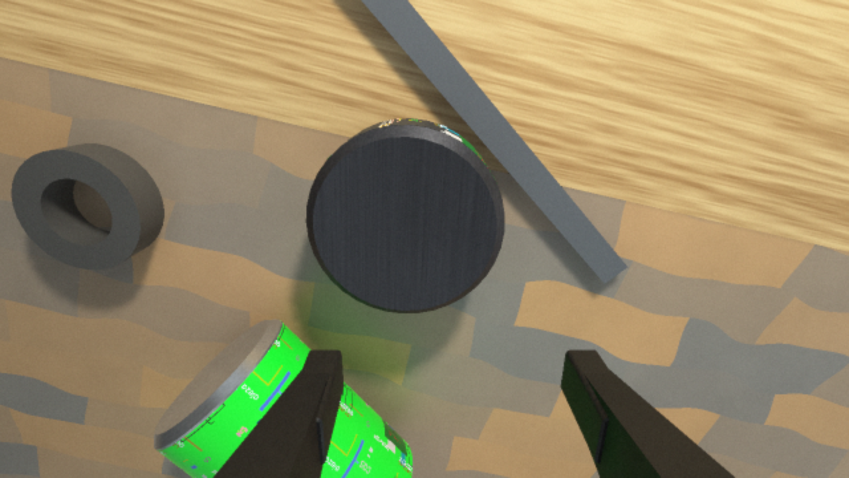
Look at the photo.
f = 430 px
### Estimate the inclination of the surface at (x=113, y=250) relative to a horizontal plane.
roughly 0°

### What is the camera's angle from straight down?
roughly 21°

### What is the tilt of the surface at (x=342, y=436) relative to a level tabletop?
roughly 67°

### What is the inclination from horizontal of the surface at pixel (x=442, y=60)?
roughly 0°

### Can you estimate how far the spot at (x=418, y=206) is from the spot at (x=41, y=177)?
roughly 16.9 centimeters

